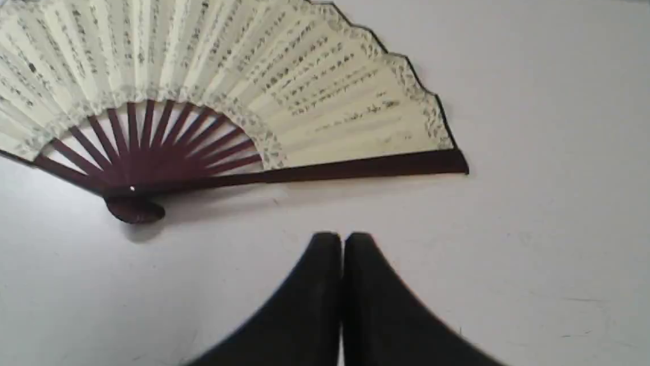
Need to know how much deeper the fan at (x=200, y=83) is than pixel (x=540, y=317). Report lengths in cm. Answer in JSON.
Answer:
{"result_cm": 10.0}
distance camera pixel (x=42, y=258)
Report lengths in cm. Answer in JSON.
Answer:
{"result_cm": 45.0}
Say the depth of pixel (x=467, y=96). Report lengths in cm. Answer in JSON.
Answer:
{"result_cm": 53.8}
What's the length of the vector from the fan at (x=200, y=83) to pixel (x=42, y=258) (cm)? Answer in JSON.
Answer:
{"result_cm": 21.4}
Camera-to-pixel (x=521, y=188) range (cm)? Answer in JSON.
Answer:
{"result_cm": 48.9}
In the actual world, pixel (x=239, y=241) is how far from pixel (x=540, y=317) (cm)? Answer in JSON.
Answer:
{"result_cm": 26.0}
